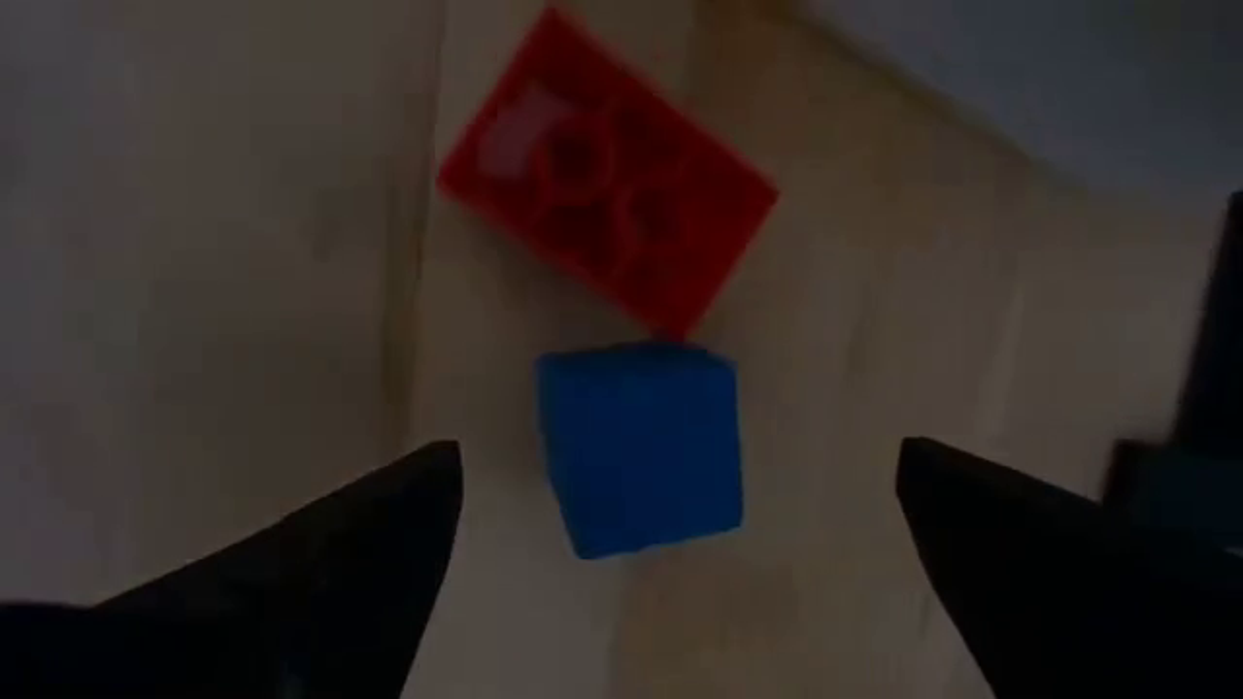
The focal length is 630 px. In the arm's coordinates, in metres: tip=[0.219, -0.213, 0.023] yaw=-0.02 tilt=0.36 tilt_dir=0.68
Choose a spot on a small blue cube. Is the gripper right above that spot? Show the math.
Small blue cube: at (638, 447)
Spot straight below the gripper: (684, 465)
Gap right in the image ≈ -0.008 m
Gap up in the image ≈ 0.004 m
Image right, in the arm's axes = (cos(yaw), sin(yaw)) = (cos(-0.02), sin(-0.02)) = (1.000, -0.020)
Image up, in the arm's axes = (-sin(yaw), cos(yaw)) = (0.020, 1.000)
Move = gap right · image right + gap up · image up = -0.008 · (1.000, -0.020) + 0.004 · (0.020, 1.000) = (-0.008, 0.004) m
Goal = tip + move = (0.219, -0.213) + (-0.008, 0.004) = (0.211, -0.209) m
Distance to move = √((-0.008)² + 0.004²) = 0.009 m
Lined up (within 0.02 m)? 0.009 < 0.02, so yes
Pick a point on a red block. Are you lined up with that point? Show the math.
Red block: at (606, 173)
Spot straight below the gripper: (684, 465)
Gap right in the image ≈ -0.012 m
Gap up in the image ≈ 0.050 m
Image right, in the arm's axes = (cos(yaw), sin(yaw)) = (cos(-0.02), sin(-0.02)) = (1.000, -0.020)
Image up, in the arm's axes = (-sin(yaw), cos(yaw)) = (0.020, 1.000)
Move = gap right · image right + gap up · image up = -0.012 · (1.000, -0.020) + 0.050 · (0.020, 1.000) = (-0.011, 0.050) m
Goal = tip + move = (0.219, -0.213) + (-0.011, 0.050) = (0.208, -0.163) m
Distance to move = √((-0.011)² + 0.050²) = 0.051 m
Lined up (within 0.02 m)? 0.051 ≥ 0.02, so no
